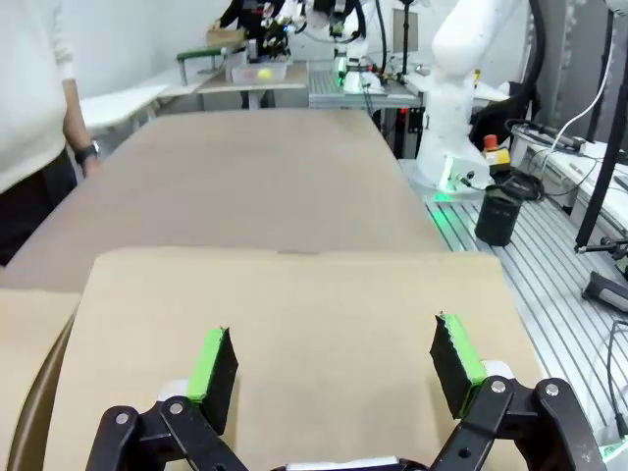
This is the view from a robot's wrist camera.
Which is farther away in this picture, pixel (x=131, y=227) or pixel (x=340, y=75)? That would be pixel (x=340, y=75).
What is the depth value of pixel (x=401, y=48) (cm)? It's 204.1 cm away.
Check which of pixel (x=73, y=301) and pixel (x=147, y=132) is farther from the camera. Pixel (x=147, y=132) lies farther out.
